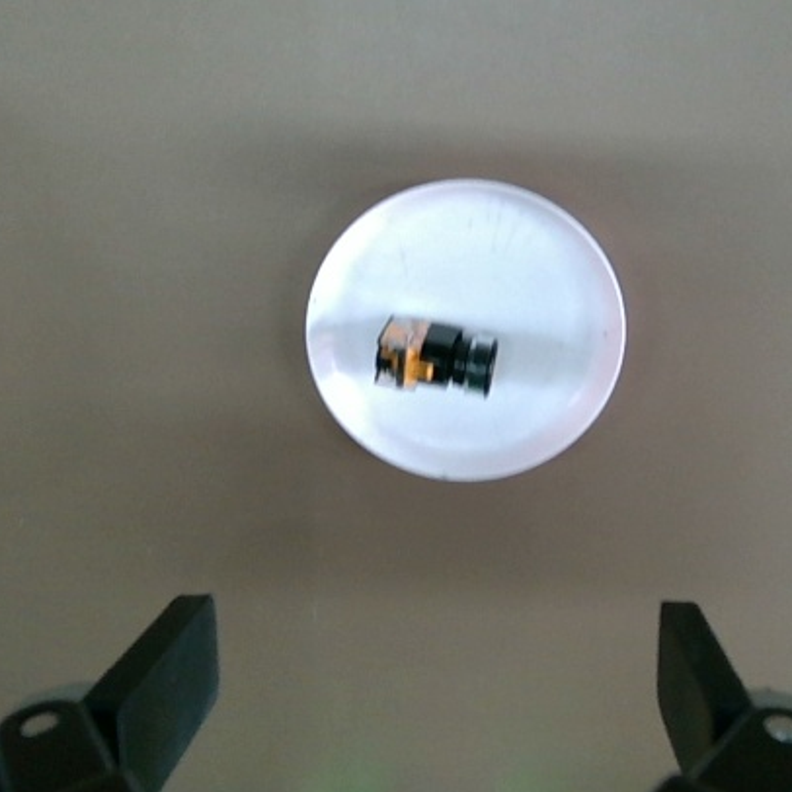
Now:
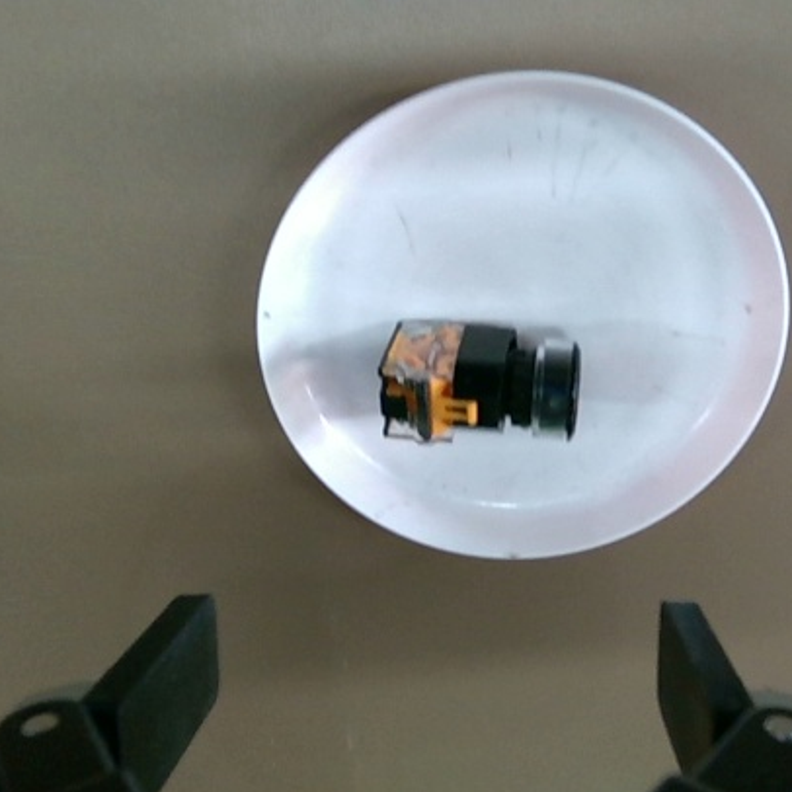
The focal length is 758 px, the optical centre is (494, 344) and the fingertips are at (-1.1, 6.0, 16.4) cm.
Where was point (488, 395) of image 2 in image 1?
[440, 362]
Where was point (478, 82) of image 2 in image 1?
[456, 183]
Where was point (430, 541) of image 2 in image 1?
[391, 460]
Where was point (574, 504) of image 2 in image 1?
[488, 447]
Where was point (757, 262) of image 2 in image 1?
[611, 307]
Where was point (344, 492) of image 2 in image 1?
[343, 420]
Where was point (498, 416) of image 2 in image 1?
[445, 376]
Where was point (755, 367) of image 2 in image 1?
[605, 372]
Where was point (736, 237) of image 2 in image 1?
[599, 291]
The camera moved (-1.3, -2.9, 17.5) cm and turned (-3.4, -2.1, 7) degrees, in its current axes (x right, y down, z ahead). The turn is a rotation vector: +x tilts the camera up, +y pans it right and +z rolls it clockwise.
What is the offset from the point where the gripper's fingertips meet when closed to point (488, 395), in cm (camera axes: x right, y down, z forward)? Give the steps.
Match in image 1: (440, 362)
Lens distortion: small
Without the rotation = (440, 362) rotated by (3.4, 2.1, -7) degrees = (468, 322)
Disparity in y = 322 − 395 = -73 px
Pixels from centre = 322 − 344 = -22 px
Depth = (focal length × move down − pixels from centre × move ahead) ÷ disparity = (758 × (-2.9) − (-22) × 17.5) ÷ (-73) = (-2198.2 − (-385)) ÷ (-73) = -1813.2 ÷ (-73) = 24.8 cm
Right of the camera = (x − centre x) × depth ÷ focal length = (488 − 494) × 24.8 ÷ 758 = -0.2 cm
Down from the camera = (y − centre y) × depth ÷ focal length = (395 − 344) × 24.8 ÷ 758 = 1.7 cm
Offset = (right, down, depth) − fingertips = (-0.2, 1.7, 24.8) − (-1.1, 6.0, 16.4) = (0.9, -4.3, 8.4) cm
Between the fingers? no
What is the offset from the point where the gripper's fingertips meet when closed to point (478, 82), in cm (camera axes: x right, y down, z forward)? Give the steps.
Match in image 1: (456, 183)
Lens distortion: small
Without the rotation = (456, 183) rotated by (3.4, 2.1, -7) degrees = (461, 140)
Disparity in y = 140 − 82 = 58 px
Pixels from centre = 140 − 344 = -204 px
Depth = (focal length × move down − pixels from centre × move ahead) ÷ disparity = (758 × (-2.9) − (-204) × 17.5) ÷ 58 = (-2198.2 − (-3570)) ÷ 58 = 1371.8 ÷ 58 = 23.7 cm
Right of the camera = (x − centre x) × depth ÷ focal length = (478 − 494) × 23.7 ÷ 758 = -0.5 cm
Down from the camera = (y − centre y) × depth ÷ focal length = (82 − 344) × 23.7 ÷ 758 = -8.2 cm
Offset = (right, down, depth) − fingertips = (-0.5, -8.2, 23.7) − (-1.1, 6.0, 16.4) = (0.6, -14.2, 7.3) cm
Between the fingers? no
